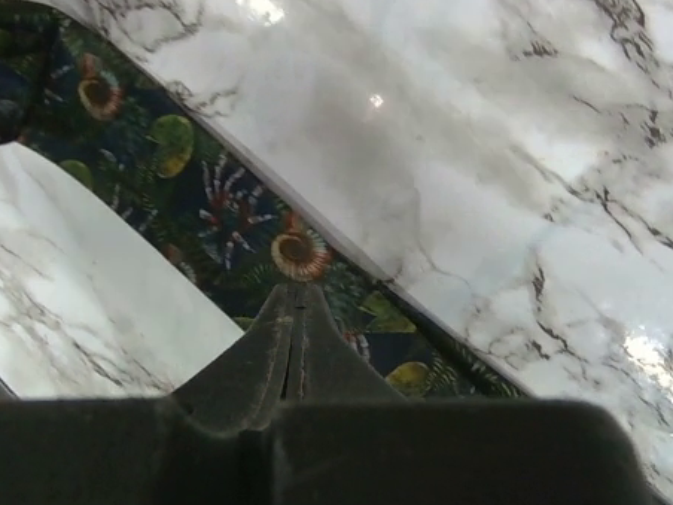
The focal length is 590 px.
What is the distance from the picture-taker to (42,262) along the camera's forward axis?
0.256 m

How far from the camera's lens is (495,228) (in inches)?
6.60

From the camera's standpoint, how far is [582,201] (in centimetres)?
15.6

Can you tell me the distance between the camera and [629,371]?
0.167m

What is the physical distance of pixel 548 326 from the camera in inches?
6.77

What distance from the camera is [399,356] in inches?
7.41

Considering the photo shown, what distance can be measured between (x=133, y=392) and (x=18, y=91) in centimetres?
13.6

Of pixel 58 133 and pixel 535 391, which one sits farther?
pixel 58 133

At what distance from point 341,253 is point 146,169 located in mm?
76

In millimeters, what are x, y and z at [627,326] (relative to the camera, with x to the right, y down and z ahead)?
(80, 20, 163)

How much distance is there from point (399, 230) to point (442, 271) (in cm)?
1.8

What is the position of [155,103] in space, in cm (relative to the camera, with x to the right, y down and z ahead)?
(-6.2, -5.1, 19.6)

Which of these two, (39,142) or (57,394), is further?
(57,394)

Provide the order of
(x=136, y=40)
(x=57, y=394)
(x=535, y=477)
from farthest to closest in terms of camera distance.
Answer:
1. (x=57, y=394)
2. (x=136, y=40)
3. (x=535, y=477)

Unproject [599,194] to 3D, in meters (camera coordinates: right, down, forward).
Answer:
(0.069, -0.015, 0.153)

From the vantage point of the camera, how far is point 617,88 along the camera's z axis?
0.143m

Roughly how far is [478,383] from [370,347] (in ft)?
0.117

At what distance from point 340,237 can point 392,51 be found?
0.198 ft

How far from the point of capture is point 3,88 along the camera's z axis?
0.188 meters

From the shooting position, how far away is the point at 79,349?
0.266m

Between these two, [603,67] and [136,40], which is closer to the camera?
[603,67]

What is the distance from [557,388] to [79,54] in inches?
7.51

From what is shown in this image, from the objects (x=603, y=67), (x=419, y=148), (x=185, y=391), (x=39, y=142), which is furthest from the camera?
(x=39, y=142)
